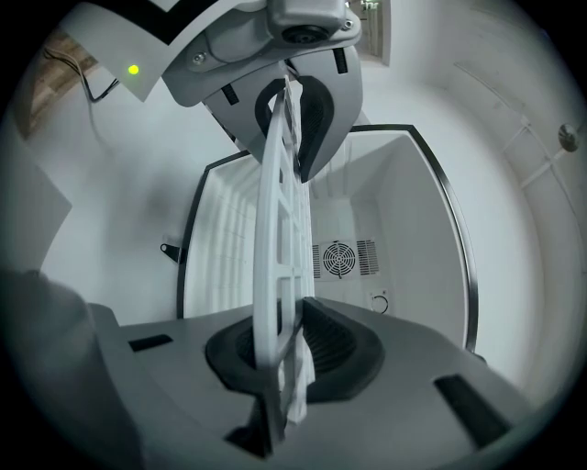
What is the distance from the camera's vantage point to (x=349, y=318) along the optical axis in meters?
0.07

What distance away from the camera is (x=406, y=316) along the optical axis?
22.1 cm

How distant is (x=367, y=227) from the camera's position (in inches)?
14.10

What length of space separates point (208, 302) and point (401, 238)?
403mm

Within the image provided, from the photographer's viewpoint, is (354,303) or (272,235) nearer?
(272,235)

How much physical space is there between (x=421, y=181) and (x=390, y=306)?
29.5cm

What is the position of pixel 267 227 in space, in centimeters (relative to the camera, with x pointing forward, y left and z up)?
(6.5, 1.4, 0.2)

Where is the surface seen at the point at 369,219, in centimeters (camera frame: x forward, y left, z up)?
(36.1, -20.0, 3.1)

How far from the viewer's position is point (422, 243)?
7.34 inches

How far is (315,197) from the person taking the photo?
0.39 metres

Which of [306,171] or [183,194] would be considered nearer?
[306,171]

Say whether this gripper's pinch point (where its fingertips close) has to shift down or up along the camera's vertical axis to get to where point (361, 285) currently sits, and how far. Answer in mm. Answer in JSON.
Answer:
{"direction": "down", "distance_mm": 87}

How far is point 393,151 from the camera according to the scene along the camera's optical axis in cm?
21.2

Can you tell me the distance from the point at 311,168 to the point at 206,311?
0.27 meters

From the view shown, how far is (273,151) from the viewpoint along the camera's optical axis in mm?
81

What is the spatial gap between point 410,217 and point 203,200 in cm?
39.8

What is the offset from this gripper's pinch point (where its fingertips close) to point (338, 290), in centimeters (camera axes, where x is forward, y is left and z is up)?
(22.5, -11.3, -10.0)

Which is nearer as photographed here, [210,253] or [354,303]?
[210,253]

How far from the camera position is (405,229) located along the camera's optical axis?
0.774 feet

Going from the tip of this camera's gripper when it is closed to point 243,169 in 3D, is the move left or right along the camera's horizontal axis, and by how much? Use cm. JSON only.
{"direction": "left", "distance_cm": 10.5}

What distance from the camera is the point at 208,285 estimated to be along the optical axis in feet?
0.72

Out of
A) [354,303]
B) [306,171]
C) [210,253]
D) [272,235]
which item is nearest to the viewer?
[272,235]

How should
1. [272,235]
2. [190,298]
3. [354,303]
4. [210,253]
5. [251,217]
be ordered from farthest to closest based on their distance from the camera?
[251,217], [354,303], [210,253], [190,298], [272,235]

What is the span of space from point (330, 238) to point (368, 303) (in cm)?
19.7

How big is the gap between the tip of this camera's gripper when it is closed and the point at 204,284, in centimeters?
19.4

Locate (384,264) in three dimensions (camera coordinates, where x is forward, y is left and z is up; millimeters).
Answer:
(319, -226, -88)

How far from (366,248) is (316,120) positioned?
33.7cm
